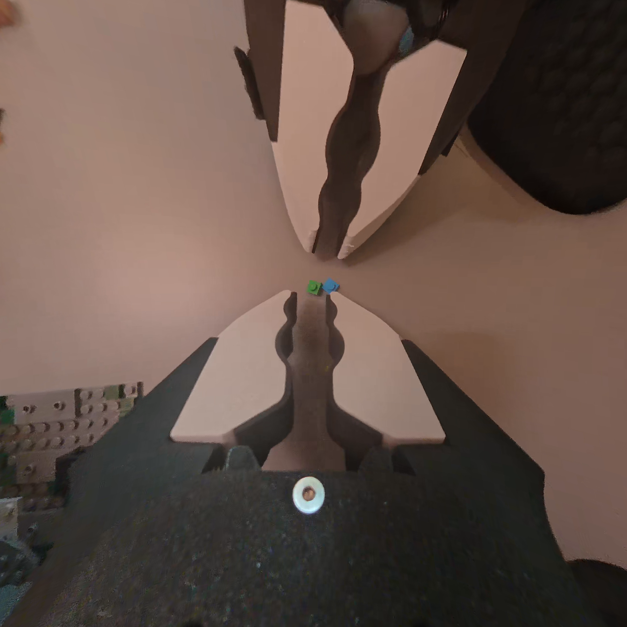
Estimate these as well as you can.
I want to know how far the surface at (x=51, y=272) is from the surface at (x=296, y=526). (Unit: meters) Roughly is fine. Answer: 0.20
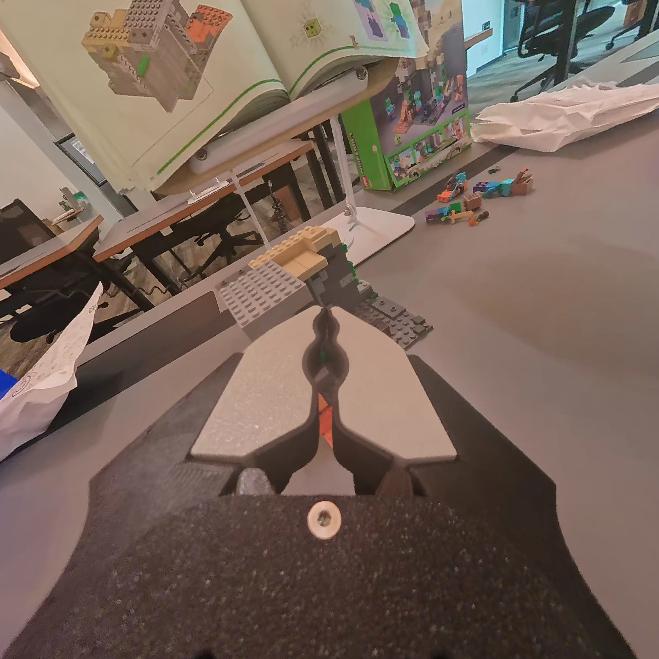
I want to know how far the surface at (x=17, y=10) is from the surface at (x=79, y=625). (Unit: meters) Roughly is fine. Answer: 0.42
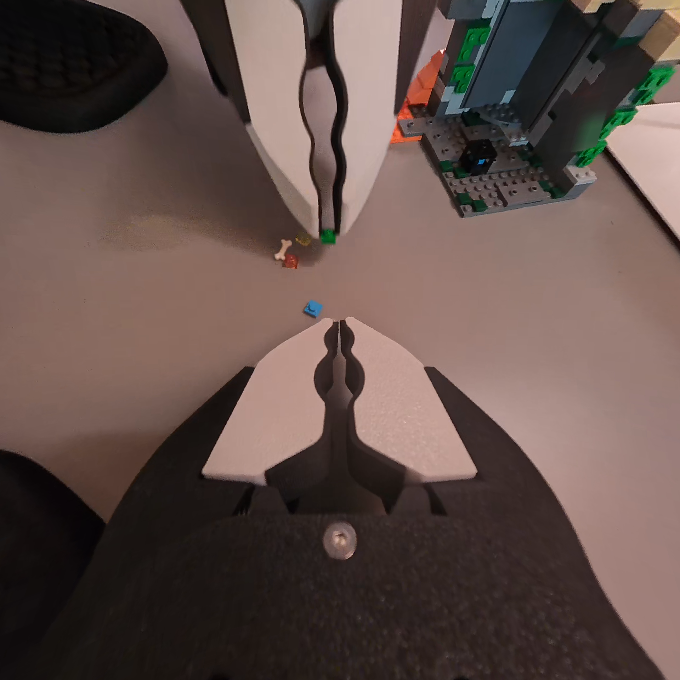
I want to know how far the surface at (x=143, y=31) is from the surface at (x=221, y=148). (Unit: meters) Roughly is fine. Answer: 0.12
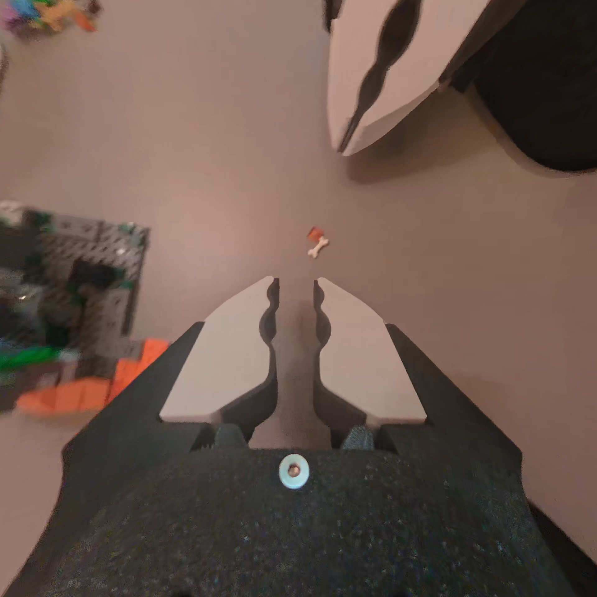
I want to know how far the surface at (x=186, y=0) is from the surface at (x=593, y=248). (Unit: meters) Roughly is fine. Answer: 0.35
